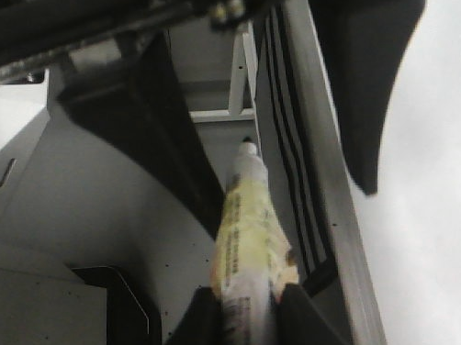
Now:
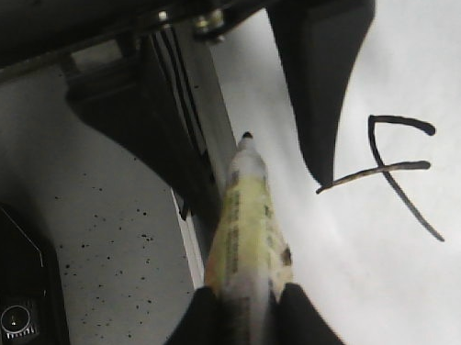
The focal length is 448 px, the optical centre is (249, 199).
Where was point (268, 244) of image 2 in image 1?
moved
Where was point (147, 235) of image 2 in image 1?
hidden
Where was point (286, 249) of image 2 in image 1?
moved
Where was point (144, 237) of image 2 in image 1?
hidden
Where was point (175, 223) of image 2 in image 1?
hidden
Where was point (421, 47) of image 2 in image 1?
out of view
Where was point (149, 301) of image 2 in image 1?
out of view
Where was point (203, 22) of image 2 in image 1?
moved
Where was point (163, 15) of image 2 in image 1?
moved
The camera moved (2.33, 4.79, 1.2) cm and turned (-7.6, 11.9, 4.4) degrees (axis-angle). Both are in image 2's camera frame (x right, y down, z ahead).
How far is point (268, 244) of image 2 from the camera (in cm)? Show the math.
Match in image 1: it moved, so can't triangulate
Depth by eye ≈ 12.8 cm
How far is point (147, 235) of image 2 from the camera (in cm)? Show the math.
Match in image 1: hidden, so can't triangulate
Depth by eye ≈ 104.1 cm
